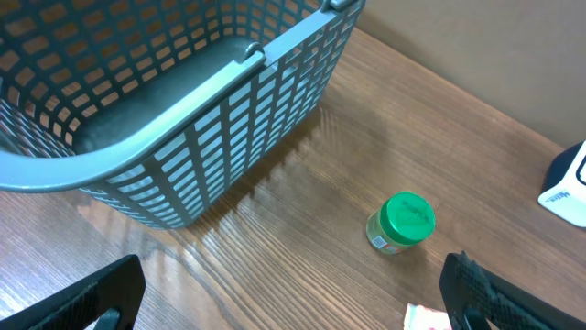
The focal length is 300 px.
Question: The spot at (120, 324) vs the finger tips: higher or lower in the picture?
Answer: lower

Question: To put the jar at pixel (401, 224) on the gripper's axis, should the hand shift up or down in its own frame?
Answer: down

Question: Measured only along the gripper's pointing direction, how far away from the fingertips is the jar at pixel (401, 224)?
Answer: 23.3 centimeters

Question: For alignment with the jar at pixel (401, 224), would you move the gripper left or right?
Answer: right

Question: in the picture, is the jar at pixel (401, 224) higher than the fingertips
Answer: yes

